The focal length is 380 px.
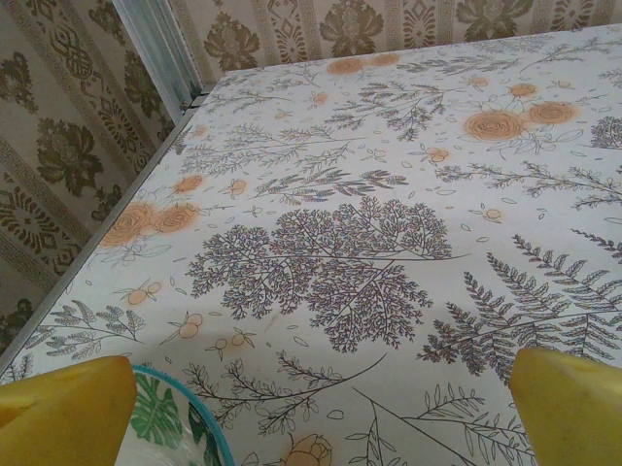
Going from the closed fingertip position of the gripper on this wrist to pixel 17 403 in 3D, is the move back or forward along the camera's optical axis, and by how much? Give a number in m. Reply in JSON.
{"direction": "back", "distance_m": 0.022}

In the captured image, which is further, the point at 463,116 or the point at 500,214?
the point at 463,116

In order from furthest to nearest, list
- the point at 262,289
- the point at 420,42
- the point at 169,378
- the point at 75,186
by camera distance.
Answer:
the point at 420,42, the point at 75,186, the point at 262,289, the point at 169,378

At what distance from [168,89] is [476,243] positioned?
15.88 inches

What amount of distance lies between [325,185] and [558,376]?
0.202 meters

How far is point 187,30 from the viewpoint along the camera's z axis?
43.5 centimetres

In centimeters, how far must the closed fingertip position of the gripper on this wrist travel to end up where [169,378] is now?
5.9

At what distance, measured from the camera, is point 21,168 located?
296 mm

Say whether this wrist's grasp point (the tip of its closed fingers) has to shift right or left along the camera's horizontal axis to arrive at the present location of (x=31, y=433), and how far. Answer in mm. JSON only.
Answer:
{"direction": "left", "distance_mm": 50}

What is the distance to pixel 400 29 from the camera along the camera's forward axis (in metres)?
0.394

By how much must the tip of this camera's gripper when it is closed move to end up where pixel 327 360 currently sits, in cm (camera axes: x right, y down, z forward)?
(0.4, 2.5, 8.1)

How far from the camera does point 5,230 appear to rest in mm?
283

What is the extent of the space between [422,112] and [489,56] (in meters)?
0.108

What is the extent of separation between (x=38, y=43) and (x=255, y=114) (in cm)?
18.4

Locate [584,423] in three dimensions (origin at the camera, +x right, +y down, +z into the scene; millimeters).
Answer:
(50, 35, 69)

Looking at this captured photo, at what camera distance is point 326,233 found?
232 millimetres

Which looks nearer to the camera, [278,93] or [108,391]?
[108,391]

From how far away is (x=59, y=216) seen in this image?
326 mm

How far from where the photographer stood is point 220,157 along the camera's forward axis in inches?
12.46

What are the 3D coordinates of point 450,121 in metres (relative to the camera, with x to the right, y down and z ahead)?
(0.104, -0.085, 0.287)

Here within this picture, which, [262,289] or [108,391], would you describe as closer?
[108,391]

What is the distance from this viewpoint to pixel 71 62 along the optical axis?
339mm

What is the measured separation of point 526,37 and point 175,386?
0.418 m

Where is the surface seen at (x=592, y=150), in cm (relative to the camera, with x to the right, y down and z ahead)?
(17.5, -5.2, 23.5)

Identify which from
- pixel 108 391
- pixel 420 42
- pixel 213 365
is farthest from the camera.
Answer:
pixel 420 42

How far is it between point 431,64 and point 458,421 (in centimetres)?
32.1

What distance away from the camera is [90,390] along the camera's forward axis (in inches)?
3.09
